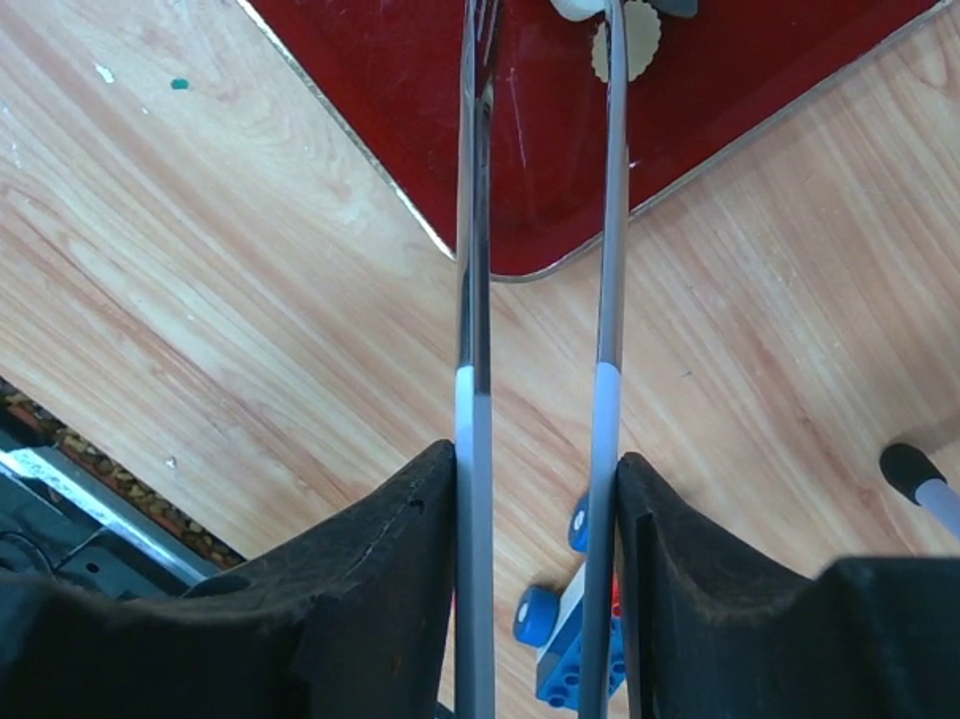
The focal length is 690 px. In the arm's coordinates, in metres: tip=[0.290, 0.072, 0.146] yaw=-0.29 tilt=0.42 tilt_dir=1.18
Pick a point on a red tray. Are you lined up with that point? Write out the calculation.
Red tray: pixel (741, 59)
Where the gripper would land: (535, 272)
Gap right in the image ≈ 0.071 m
Gap up in the image ≈ 0.076 m
Image right, in the arm's axes = (cos(yaw), sin(yaw)) = (cos(-0.29), sin(-0.29)) = (0.958, -0.286)
Image up, in the arm's axes = (-sin(yaw), cos(yaw)) = (0.286, 0.958)
Move = gap right × image right + gap up × image up = 0.071 × (0.958, -0.286) + 0.076 × (0.286, 0.958) = (0.090, 0.053) m
Target = tip + move = (0.290, 0.072) + (0.090, 0.053) = (0.380, 0.125) m
Distance to move = √(0.090² + 0.053²) = 0.104 m
Lined up (within 0.02 m)? 0.104 ≥ 0.02, so no
